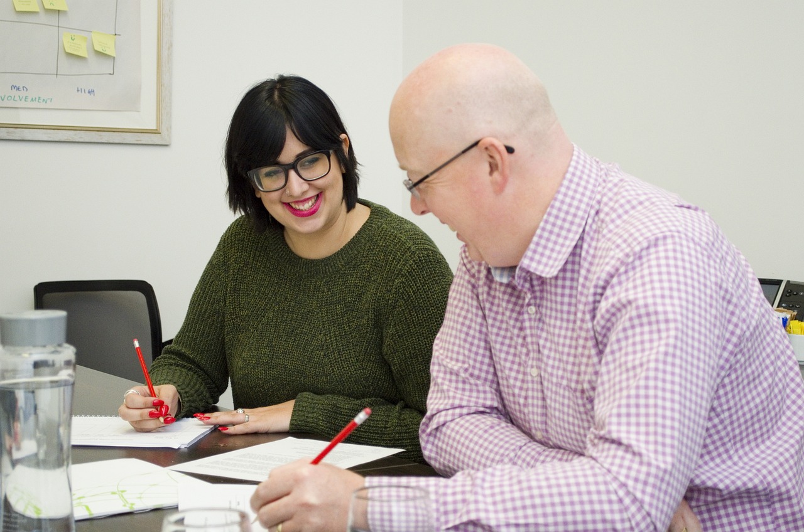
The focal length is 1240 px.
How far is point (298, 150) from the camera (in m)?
2.028
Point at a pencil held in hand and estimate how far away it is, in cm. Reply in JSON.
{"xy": [343, 434], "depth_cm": 138.0}
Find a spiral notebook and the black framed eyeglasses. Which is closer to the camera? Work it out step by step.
Spiral notebook: at (131, 436), depth ≈ 184.3 cm
Black framed eyeglasses: at (427, 176), depth ≈ 153.7 cm
Depths: 153.7 < 184.3
Closer: black framed eyeglasses
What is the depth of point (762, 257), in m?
2.487
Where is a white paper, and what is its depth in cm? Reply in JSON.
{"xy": [281, 457], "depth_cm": 170.7}
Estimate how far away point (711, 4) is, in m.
2.569
